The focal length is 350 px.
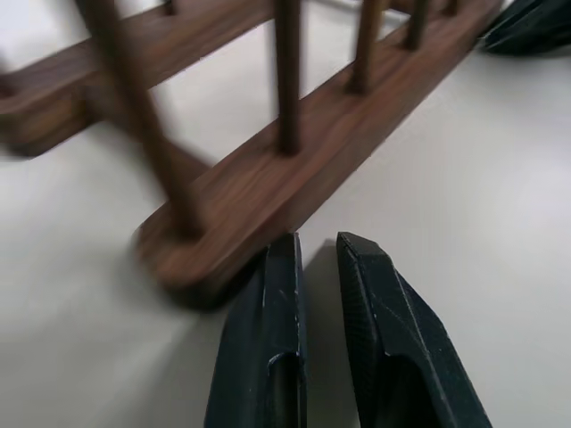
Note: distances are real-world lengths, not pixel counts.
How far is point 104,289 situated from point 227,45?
146mm

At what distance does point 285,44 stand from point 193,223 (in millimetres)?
45

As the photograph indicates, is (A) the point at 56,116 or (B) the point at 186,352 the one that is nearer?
(B) the point at 186,352

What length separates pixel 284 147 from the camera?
9.9 cm

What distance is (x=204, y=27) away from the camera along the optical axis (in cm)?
17.5

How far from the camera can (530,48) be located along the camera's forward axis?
17.5cm

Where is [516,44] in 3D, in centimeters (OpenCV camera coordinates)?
(11.7, -8.7, 17.4)

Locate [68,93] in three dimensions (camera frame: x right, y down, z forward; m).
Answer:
(-0.083, -0.048, 0.134)

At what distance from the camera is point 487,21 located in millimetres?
177

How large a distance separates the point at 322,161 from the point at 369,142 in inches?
1.28

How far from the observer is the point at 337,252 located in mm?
97

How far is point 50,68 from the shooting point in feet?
0.465

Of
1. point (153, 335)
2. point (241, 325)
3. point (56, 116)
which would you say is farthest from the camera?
point (56, 116)

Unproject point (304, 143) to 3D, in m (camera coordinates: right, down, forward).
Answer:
(0.006, -0.022, 0.104)

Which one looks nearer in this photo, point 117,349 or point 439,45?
point 117,349

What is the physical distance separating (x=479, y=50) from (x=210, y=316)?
18.9cm

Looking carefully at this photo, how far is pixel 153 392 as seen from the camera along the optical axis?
3.18 inches

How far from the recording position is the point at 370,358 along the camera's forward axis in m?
0.062

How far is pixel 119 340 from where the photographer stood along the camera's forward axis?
0.287ft

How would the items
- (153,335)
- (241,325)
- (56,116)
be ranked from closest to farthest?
(241,325) → (153,335) → (56,116)

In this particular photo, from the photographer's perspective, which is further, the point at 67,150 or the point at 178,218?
the point at 67,150

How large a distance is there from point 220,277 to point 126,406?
0.117ft

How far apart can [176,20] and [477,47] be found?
0.156 metres
